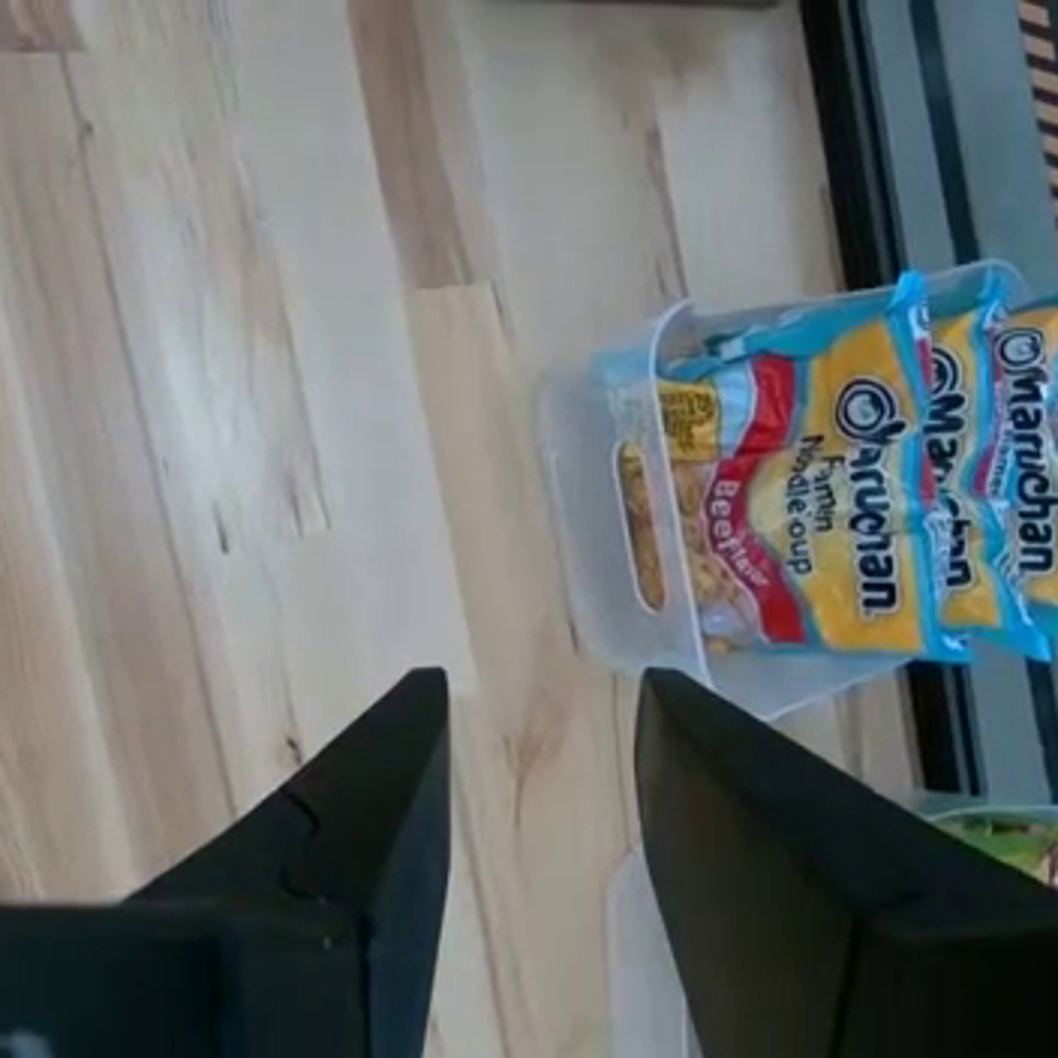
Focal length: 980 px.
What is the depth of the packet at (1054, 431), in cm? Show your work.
Real size ≈ 12.9 cm
Endpoints: (1053, 299), (1056, 635)
Apparent size = √((1056 − 1053)² + (635 − 299)²) = 336 px
Depth = focal length × real size ÷ apparent size = 980 × 12.9 ÷ 336 = 37.6 cm
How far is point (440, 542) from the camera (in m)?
0.362
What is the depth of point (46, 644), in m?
0.298
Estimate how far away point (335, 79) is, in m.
0.342
